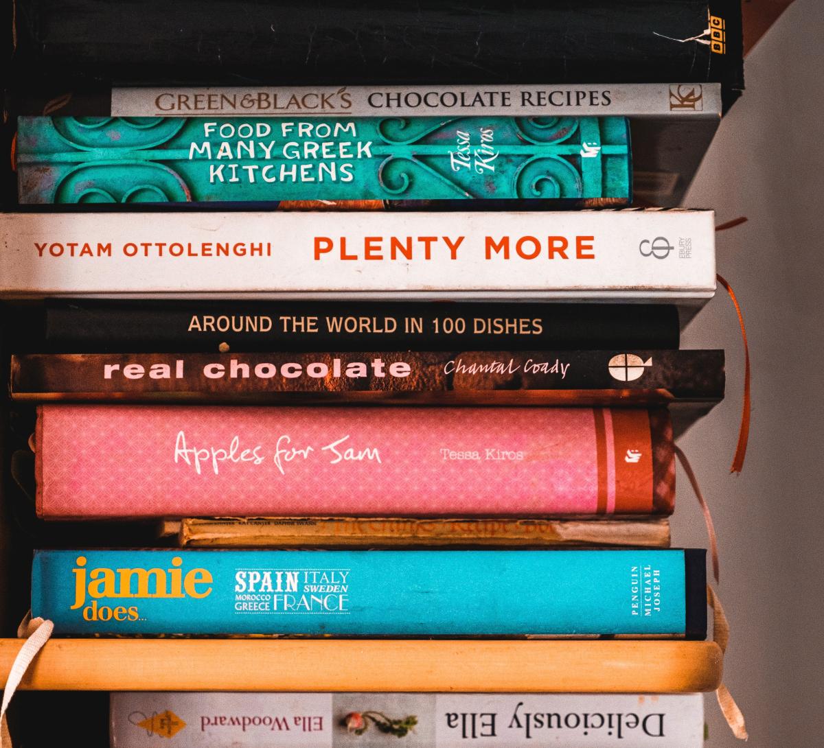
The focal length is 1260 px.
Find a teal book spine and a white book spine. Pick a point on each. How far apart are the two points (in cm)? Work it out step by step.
Teal book spine: pixel (372, 594), depth ~ 47.2 cm
White book spine: pixel (420, 103), depth ~ 49.9 cm
Offset in the image plane ~ 19.1 cm
Depth offset = 49.9 - 47.2 = 2.7 cm
Total distance = sqrt(offset in the image plane**2 + depth offset**2) = sqrt(19.1**2 + 2.7**2) = 19.3 cm
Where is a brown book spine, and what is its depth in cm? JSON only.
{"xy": [417, 534], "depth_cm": 48.5}
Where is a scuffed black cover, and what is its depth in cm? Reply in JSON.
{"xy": [178, 320], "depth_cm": 48.1}
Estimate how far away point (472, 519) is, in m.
0.484
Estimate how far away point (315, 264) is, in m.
0.478
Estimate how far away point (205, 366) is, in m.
0.475
